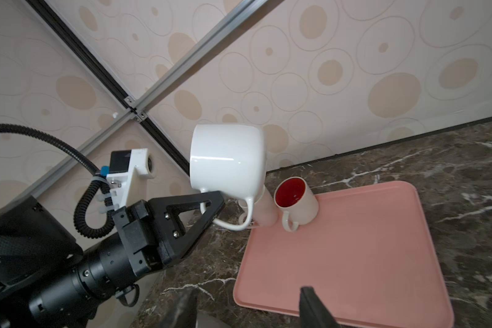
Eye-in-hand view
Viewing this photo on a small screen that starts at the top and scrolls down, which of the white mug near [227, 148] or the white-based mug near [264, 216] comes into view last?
the white-based mug
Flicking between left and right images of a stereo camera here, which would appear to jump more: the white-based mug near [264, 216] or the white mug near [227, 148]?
the white mug
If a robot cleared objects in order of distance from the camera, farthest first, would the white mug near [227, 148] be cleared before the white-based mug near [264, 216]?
no
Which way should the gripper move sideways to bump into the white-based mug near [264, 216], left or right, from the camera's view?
right
